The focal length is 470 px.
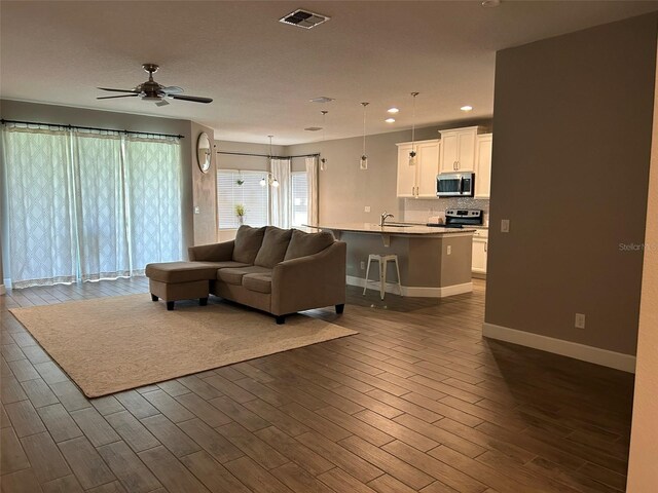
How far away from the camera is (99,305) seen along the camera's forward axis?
5.74 m

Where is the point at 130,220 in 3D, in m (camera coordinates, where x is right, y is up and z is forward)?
(-3.22, 0.42, 7.66)

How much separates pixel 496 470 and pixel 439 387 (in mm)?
1040

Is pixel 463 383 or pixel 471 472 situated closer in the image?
pixel 471 472

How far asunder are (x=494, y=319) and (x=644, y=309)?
2.93m

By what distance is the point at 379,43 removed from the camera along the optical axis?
4.04m

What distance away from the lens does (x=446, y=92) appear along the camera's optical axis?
19.3ft

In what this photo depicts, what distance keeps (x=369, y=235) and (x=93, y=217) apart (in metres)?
4.25

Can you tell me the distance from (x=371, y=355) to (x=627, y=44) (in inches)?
123

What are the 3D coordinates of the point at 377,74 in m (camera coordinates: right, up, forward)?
(0.52, 1.83, 5.04)

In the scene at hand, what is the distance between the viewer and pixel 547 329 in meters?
4.17

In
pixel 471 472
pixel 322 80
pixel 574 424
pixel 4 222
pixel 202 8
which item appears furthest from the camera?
pixel 4 222

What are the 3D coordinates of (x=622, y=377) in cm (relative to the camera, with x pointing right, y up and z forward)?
(220, -98, 356)

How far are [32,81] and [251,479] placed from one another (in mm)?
5360

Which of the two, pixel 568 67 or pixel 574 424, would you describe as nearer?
pixel 574 424

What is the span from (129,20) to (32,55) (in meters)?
1.57

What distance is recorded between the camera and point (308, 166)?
11.3 m

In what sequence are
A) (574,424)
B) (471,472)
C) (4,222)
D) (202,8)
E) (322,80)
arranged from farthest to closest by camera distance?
(4,222), (322,80), (202,8), (574,424), (471,472)

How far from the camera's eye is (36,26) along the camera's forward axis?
368cm

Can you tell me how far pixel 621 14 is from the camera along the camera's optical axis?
346 cm

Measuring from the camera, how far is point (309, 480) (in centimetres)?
222

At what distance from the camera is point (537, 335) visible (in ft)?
13.9

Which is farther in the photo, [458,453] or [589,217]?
[589,217]
